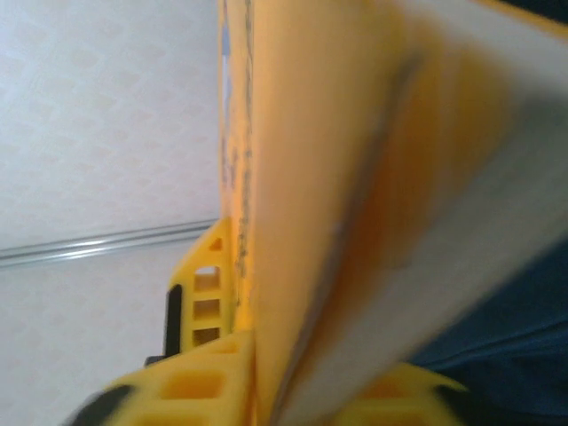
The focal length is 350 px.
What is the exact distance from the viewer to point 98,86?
1.272 ft

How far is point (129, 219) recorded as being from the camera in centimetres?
66.5

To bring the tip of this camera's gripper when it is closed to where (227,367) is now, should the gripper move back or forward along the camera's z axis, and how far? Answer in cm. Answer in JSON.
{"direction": "back", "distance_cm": 2.3}

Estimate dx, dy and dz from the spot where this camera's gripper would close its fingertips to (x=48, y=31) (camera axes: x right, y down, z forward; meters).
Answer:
(-0.219, -0.206, 0.229)

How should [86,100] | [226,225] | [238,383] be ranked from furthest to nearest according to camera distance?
[86,100] > [226,225] > [238,383]

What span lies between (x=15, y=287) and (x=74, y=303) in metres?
0.119

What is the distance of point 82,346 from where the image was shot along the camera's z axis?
0.662 metres

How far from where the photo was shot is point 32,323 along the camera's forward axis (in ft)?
2.189

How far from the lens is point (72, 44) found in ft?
1.110

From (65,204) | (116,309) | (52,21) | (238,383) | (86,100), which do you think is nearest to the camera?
(238,383)

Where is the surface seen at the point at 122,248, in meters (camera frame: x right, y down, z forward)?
(-0.345, 0.071, 0.742)

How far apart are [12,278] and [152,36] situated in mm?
617

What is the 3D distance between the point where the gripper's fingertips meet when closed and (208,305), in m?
0.055

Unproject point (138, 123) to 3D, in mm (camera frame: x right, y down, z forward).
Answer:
(-189, -120, 454)

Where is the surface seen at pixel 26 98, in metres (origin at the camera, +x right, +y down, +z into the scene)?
(-0.279, -0.127, 0.375)

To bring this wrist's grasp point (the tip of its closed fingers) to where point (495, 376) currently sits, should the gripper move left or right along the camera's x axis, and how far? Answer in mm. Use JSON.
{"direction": "right", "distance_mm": 102}

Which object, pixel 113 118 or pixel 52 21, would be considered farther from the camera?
pixel 113 118

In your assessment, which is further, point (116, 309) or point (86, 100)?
point (116, 309)

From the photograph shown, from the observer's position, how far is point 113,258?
0.744 meters

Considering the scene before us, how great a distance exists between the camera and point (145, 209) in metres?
0.651

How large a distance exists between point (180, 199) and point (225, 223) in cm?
52.8

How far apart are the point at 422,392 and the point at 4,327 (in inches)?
32.79

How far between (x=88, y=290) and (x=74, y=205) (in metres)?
0.222

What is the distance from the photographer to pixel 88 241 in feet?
2.302

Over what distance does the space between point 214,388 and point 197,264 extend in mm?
77

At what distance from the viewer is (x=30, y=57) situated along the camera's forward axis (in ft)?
1.108

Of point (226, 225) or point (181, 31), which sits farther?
point (181, 31)
